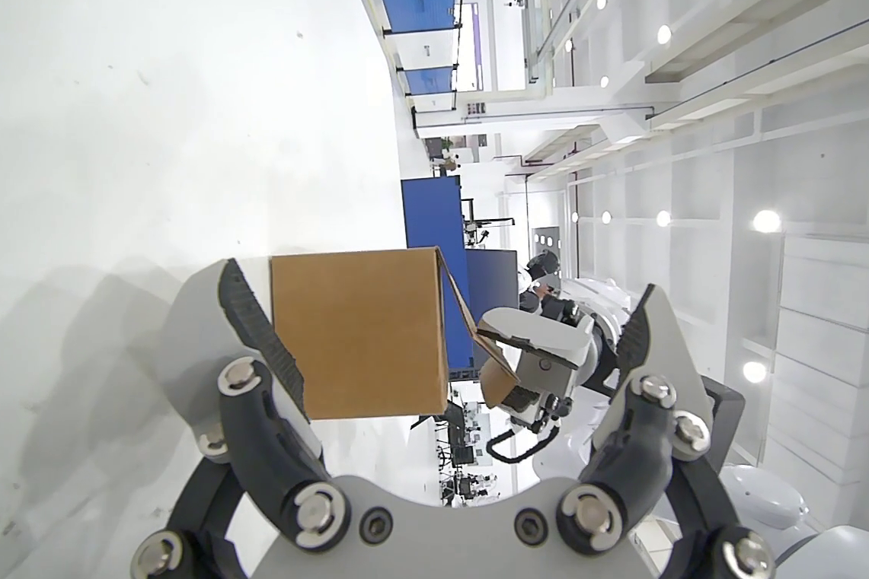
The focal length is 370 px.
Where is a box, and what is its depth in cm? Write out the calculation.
Position in the image: (360, 321)
Opposite edges: (388, 250), (398, 414)
Apparent size = sqrt((398 - 388)**2 + (414 - 250)**2) = 164 px
Physical size ~ 7.8 cm
Distance = focal length * physical size / apparent size = 370 * 7.8 / 164 = 17.6 cm
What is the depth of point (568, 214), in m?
7.49
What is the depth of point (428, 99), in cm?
644.3
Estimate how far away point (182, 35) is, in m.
0.12
